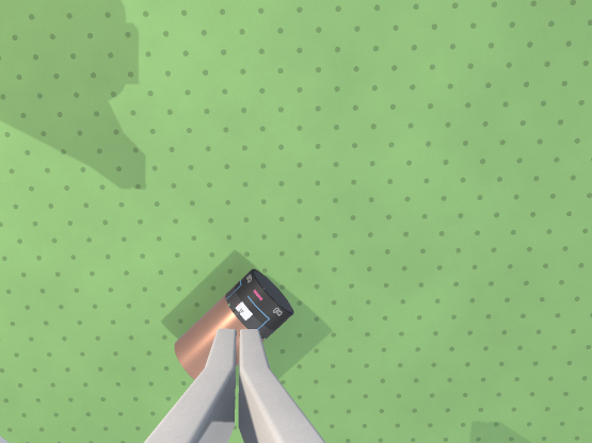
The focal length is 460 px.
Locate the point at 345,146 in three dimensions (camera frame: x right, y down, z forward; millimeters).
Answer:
(26, -41, 257)

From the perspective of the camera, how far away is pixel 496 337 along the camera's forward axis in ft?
0.935

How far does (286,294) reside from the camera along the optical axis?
269 mm

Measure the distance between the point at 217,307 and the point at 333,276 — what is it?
0.070 meters

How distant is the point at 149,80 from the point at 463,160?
176 millimetres

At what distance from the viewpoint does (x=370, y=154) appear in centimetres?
25.9

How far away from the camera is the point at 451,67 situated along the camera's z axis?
0.256 m

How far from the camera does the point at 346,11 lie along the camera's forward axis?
245mm

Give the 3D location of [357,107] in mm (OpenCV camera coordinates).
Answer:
(33, -62, 254)

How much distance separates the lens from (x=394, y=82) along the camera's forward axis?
0.254m

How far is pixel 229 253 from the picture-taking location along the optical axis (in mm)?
262

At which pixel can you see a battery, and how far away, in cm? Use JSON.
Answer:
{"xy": [237, 313], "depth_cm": 23.6}

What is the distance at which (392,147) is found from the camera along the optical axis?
0.260 meters
